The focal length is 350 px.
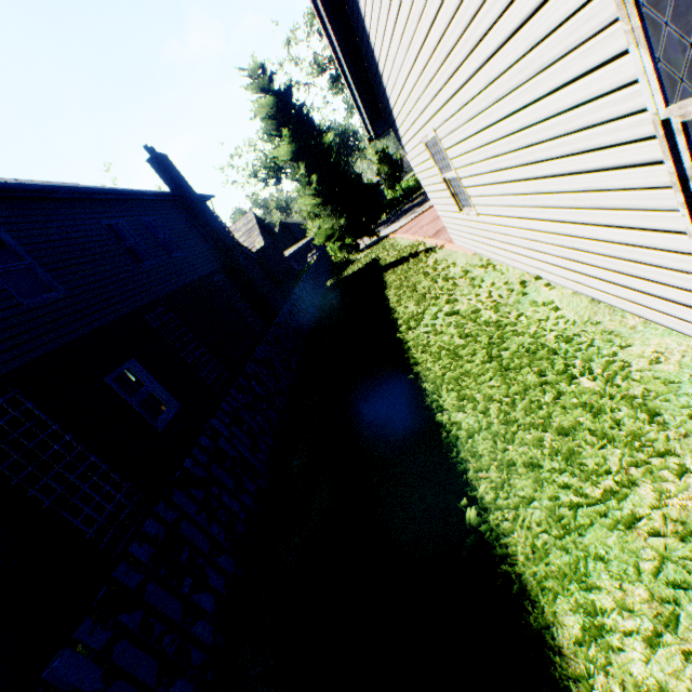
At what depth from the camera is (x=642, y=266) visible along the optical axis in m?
2.84

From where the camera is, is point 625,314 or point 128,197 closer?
point 625,314

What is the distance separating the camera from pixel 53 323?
22.6ft

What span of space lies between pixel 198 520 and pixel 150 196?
42.0 ft

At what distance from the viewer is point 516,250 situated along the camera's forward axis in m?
5.26

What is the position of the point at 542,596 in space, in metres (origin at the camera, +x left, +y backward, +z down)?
(-1.14, -2.01, 1.45)

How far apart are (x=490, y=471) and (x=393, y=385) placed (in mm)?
1897

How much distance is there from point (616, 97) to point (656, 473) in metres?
2.34

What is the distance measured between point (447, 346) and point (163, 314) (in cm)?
854

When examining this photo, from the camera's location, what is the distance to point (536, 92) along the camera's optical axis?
278 cm

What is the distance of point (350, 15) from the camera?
5.91m

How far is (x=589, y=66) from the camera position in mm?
2186

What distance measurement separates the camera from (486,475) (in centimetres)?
286

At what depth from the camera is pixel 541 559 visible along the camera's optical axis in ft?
7.02

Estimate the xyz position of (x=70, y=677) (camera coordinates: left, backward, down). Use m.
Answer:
(1.74, -2.19, 2.10)

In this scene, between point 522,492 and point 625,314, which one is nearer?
point 522,492

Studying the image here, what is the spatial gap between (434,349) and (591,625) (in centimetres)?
342

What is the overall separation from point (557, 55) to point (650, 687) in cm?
360

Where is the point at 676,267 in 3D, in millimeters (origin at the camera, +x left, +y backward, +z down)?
(-2398, -2512, -569)

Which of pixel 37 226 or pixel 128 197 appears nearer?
pixel 37 226

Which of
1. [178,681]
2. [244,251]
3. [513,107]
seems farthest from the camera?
[244,251]

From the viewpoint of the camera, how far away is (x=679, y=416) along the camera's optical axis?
238 cm

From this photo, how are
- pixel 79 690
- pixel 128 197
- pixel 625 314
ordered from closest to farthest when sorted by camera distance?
pixel 79 690 < pixel 625 314 < pixel 128 197
